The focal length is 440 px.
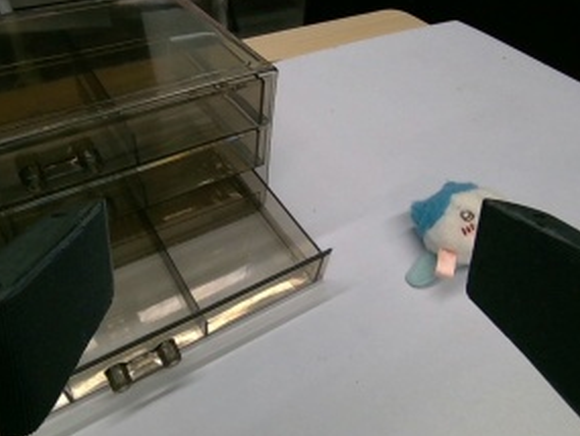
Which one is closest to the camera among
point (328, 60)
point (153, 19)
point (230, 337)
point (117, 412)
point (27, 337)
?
point (27, 337)

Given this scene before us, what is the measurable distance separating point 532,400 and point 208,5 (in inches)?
90.46

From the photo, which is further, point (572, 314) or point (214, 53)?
point (214, 53)

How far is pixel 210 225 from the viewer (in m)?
0.29

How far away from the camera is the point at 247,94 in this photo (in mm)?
234

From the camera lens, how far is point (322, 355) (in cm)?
23.7

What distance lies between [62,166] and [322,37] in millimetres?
426

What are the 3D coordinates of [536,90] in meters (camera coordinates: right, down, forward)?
(0.248, -0.129, 0.460)

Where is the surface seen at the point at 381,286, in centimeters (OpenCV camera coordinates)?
(5.5, 4.2, 27.3)

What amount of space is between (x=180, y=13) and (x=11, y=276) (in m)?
0.26

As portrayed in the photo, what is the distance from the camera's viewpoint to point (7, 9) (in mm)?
1243

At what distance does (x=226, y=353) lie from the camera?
23.1 centimetres

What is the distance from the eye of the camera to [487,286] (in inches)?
3.83

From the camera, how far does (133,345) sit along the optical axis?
19.8 centimetres

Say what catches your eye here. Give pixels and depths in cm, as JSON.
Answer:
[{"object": "toy", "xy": [446, 227], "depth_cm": 27.4}]

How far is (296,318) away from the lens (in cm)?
25.1

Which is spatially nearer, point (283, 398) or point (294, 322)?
point (283, 398)

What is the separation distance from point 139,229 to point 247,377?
118 millimetres
